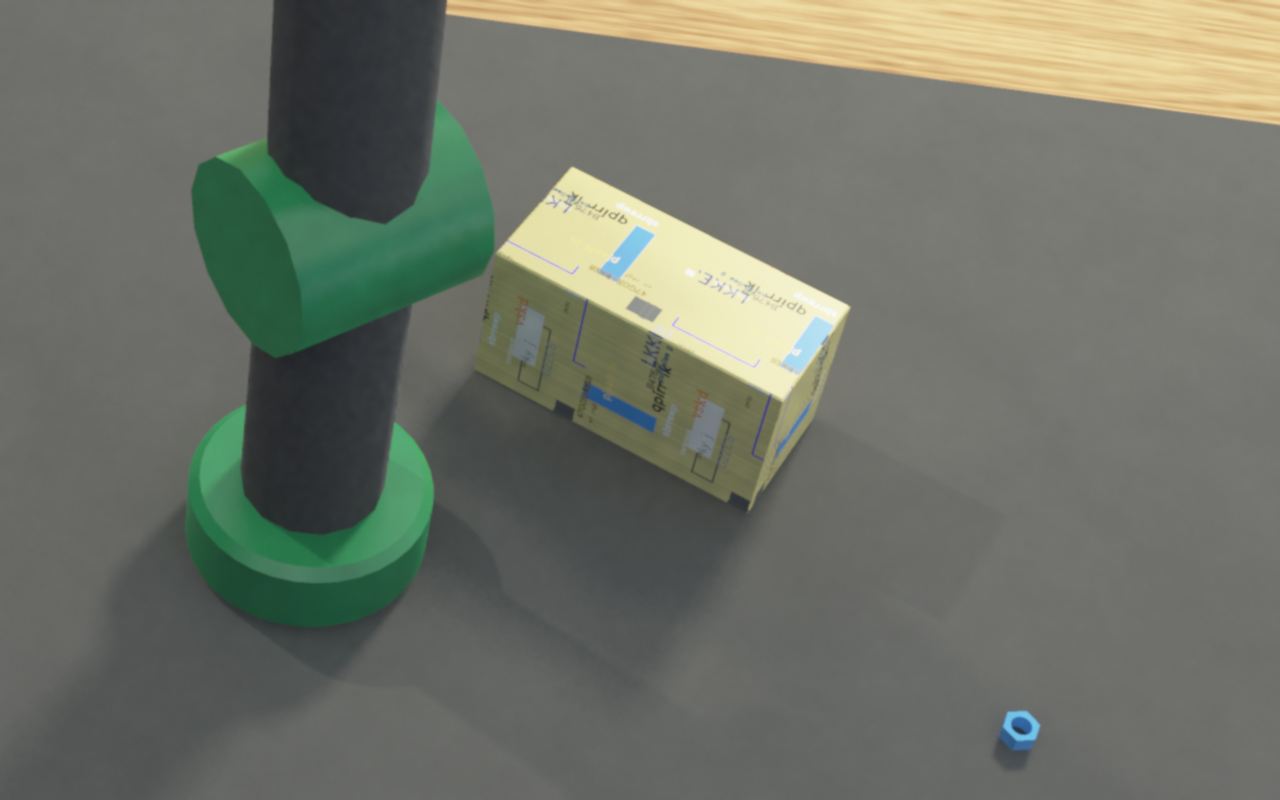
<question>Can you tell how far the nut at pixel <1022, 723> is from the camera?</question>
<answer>98.5 centimeters, roughly.</answer>
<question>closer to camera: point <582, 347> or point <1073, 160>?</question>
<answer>Point <582, 347> sits closer.</answer>
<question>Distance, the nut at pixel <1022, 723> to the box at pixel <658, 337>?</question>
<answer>About 20.2 centimeters, straight-line.</answer>
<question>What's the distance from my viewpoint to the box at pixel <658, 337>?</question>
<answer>Approximately 99.5 centimeters.</answer>
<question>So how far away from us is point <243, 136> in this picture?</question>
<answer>Its depth is about 112.8 centimeters.</answer>
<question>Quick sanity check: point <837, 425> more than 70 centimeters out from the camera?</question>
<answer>Yes.</answer>
